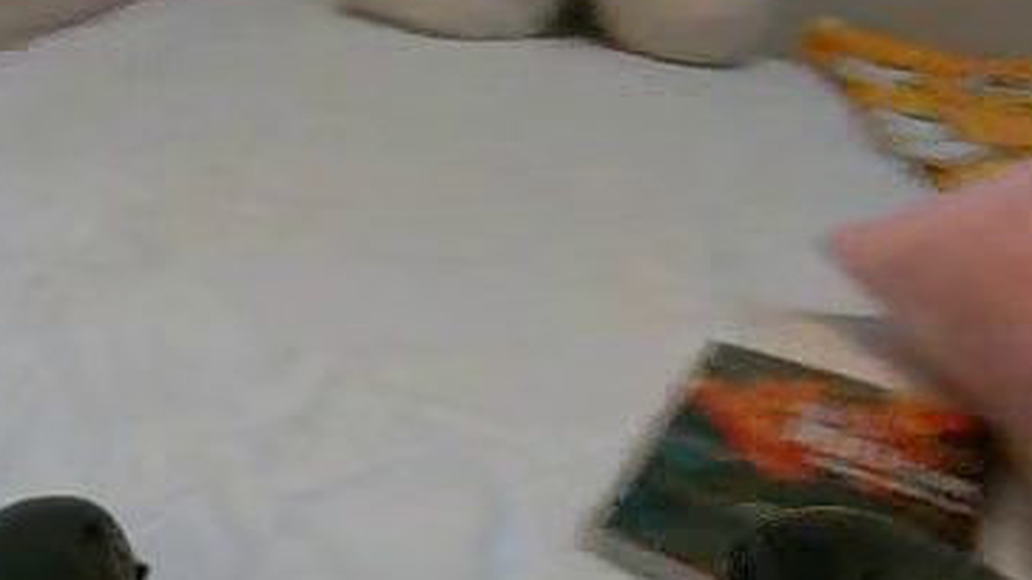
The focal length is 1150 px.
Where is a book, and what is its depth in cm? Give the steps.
Pixel: (766, 433)
Edge pixels: (636, 455), (982, 510)
Apparent size = sqrt((982 - 636)^2 + (510 - 455)^2) = 350 px
True size: about 14.6 cm
Depth = focal length * true size / apparent size = 1150 * 14.6 / 350 = 48.0 cm
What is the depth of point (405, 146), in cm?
87.8
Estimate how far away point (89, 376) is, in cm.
53.0
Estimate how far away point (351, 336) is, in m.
0.593
